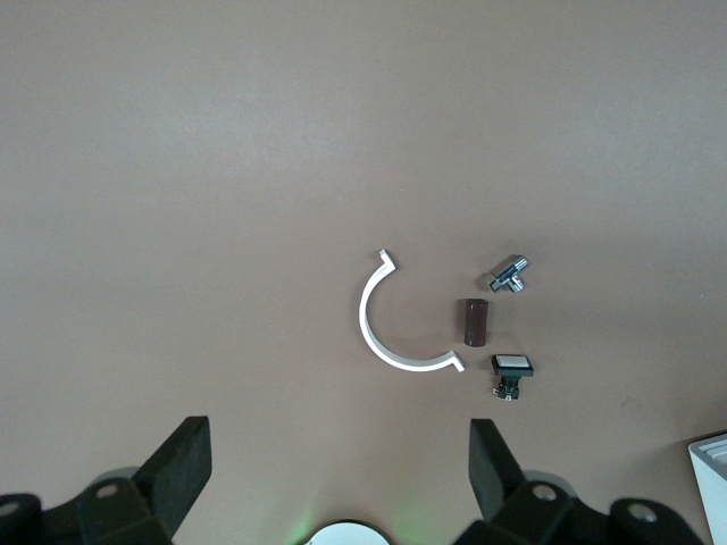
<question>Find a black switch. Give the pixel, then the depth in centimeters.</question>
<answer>(511, 371), 59.3 centimetres</answer>
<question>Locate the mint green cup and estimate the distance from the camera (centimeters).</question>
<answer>I can't answer that: there isn't a mint green cup in the photo.</answer>
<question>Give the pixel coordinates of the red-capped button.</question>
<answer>I don't see the red-capped button anywhere in the frame.</answer>
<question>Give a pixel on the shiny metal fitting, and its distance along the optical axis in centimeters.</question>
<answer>(509, 275), 57.6 centimetres</answer>
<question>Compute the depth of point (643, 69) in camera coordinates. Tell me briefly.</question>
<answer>52.8 centimetres, roughly.</answer>
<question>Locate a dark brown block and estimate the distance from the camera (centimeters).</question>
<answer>(474, 323), 58.9 centimetres</answer>
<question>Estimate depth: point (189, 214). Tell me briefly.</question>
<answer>Roughly 60.2 centimetres from the viewpoint.</answer>
